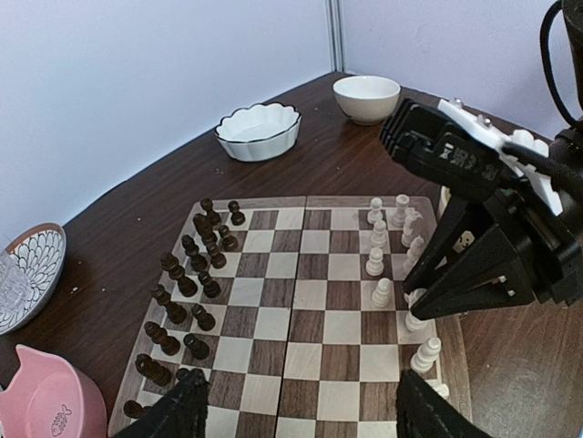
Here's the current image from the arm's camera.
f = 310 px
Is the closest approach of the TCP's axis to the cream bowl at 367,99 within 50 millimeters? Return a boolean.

false

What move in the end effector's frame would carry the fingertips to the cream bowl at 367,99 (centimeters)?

Shift 10.1 centimeters to the right, 8.6 centimeters up and 42.9 centimeters forward.

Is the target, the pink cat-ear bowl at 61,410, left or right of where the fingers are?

Going by the photo, left.

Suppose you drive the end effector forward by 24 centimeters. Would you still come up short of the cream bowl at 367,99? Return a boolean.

true

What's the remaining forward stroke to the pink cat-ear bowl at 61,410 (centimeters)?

Close to 4.7 centimeters.

